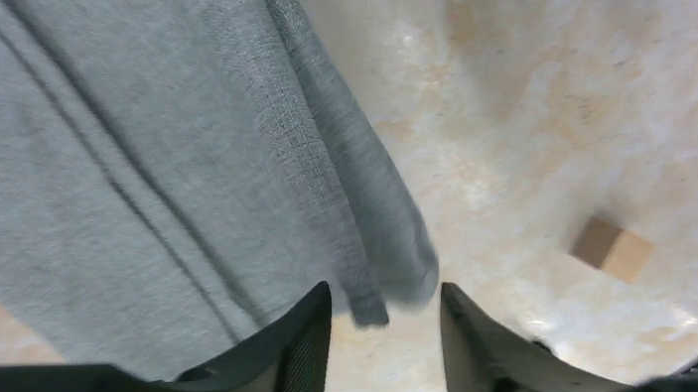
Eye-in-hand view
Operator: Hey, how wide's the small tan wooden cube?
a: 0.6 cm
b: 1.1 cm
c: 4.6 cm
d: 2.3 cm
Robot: d
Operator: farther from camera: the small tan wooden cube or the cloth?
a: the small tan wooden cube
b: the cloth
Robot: a
